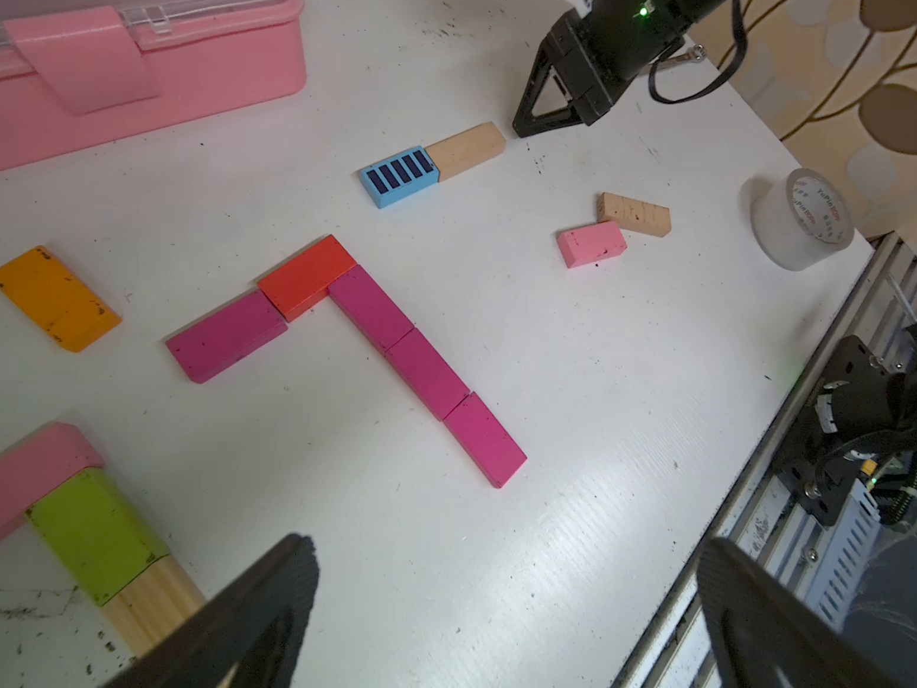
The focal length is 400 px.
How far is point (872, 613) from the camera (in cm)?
33.4
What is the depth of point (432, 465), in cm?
27.2
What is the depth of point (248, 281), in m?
0.274
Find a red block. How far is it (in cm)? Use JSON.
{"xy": [306, 277], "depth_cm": 27.3}
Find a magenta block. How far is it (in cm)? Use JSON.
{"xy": [225, 335], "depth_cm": 24.9}
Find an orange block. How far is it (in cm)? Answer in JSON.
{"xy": [53, 297], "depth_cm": 22.8}
